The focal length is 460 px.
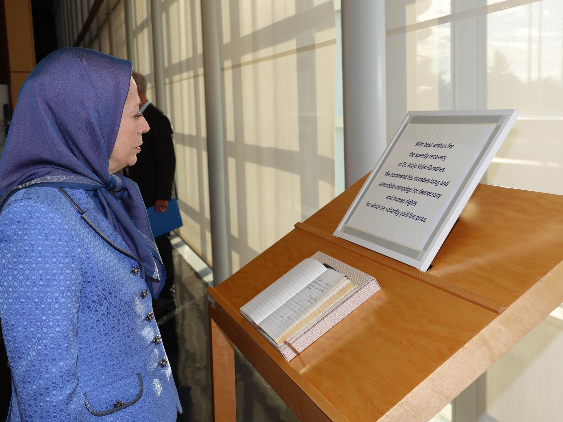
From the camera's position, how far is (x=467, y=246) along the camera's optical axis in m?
1.03

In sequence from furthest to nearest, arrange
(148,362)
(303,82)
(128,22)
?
(128,22)
(303,82)
(148,362)

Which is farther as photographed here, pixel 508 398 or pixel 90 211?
pixel 508 398

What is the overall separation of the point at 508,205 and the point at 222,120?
2.76 meters

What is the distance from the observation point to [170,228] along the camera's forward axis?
3.43 metres

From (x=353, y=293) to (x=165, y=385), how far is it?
55 centimetres

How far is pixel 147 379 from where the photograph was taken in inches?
43.9

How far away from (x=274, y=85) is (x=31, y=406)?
217 cm

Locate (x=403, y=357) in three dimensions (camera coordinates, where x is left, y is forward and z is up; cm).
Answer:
(-22, 84, -27)

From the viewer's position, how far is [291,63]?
2.53 metres

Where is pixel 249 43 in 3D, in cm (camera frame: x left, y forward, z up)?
(20, 297, 107)

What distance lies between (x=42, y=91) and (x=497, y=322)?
998 mm

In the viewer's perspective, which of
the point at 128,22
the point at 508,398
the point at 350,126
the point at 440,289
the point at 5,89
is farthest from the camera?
the point at 5,89

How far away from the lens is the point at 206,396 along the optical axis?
2449 mm

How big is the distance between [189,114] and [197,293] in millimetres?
1810

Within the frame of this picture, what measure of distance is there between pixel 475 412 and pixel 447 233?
1.04 meters

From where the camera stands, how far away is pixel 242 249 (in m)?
3.41

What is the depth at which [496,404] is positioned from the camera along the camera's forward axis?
63.1 inches

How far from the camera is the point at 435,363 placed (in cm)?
80

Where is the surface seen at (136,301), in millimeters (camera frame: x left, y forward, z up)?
(340, 1101, -213)

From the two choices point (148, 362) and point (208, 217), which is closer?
point (148, 362)

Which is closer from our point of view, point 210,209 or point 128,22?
point 210,209

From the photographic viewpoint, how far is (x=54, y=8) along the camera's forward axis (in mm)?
16070
